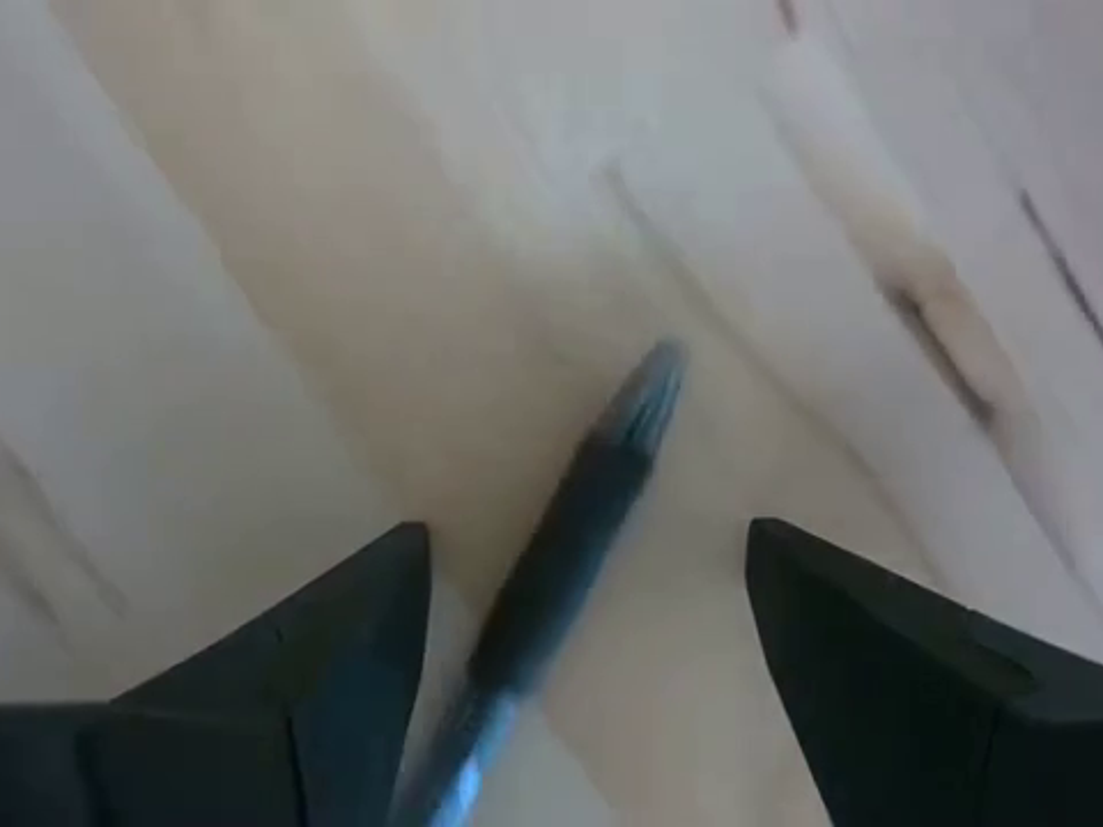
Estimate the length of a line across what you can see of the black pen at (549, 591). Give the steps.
Physical size ≈ 1.1 cm
Opposite edges: (512, 572), (579, 607)
Size in pixels = √((579 − 512)² + (607 − 572)²) = 76 px
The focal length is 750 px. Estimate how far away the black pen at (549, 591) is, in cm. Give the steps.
Distance from the camera = focal length × physical size / size in pixels = 750 × 1.1 / 76 = 10.9 cm
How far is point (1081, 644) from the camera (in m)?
0.114
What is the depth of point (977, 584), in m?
0.113
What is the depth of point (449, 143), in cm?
10.4
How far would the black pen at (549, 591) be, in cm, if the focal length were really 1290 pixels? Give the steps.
Distance from the camera = focal length × physical size / size in pixels = 1290 × 1.1 / 76 = 18.7 cm
